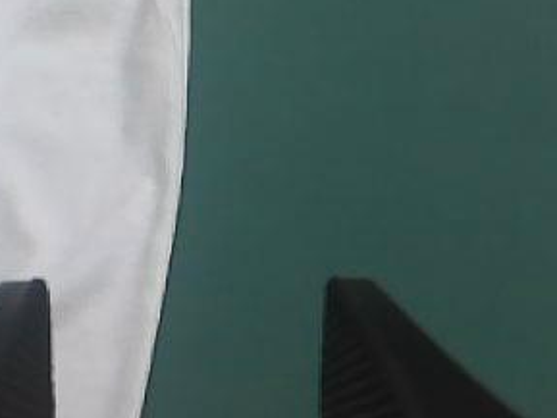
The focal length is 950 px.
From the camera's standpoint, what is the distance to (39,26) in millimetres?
366

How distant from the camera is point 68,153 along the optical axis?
341 mm

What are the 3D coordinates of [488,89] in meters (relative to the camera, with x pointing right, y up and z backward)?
(0.079, 0.046, -0.370)

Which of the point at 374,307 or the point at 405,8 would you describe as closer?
the point at 374,307

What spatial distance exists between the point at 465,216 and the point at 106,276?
0.126m

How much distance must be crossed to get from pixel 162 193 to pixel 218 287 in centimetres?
4.0

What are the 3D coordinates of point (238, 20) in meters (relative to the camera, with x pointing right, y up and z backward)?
(-0.016, 0.076, -0.377)

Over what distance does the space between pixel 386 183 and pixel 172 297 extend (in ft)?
0.287

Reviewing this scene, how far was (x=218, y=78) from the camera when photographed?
36.3cm

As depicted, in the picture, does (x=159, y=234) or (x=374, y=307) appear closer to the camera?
(x=374, y=307)

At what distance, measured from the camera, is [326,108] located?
361mm

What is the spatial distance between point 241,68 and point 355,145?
53mm

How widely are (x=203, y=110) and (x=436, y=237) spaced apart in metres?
0.095

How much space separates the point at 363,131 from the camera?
357 mm

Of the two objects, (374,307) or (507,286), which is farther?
(507,286)

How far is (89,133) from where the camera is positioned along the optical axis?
0.346 m

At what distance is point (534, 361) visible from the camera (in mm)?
322

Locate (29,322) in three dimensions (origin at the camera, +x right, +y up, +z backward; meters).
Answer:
(-0.027, -0.013, -0.105)

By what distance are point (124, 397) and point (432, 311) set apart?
10.4 centimetres

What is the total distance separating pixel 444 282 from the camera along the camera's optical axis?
332mm

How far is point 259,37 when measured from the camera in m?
0.374
